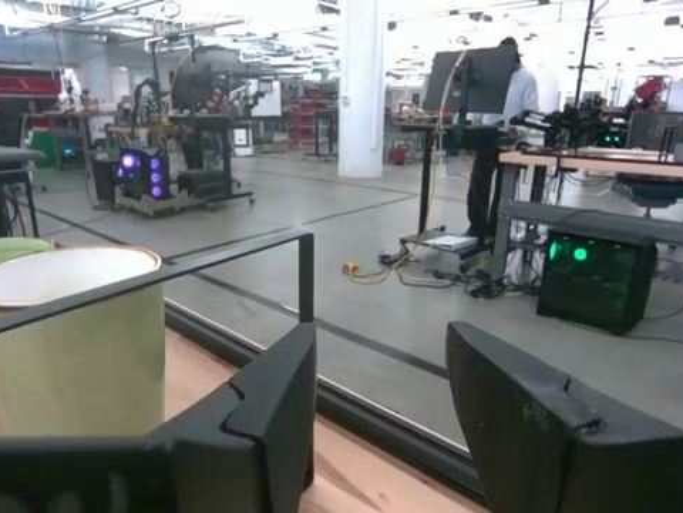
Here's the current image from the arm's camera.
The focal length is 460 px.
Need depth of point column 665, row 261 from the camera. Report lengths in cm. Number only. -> 256.3
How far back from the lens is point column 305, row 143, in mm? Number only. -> 6151
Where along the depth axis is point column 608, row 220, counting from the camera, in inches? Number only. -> 94.3
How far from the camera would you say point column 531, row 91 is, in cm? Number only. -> 308.8
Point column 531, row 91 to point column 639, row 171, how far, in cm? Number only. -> 107.9
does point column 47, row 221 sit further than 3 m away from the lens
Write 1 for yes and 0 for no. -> 1
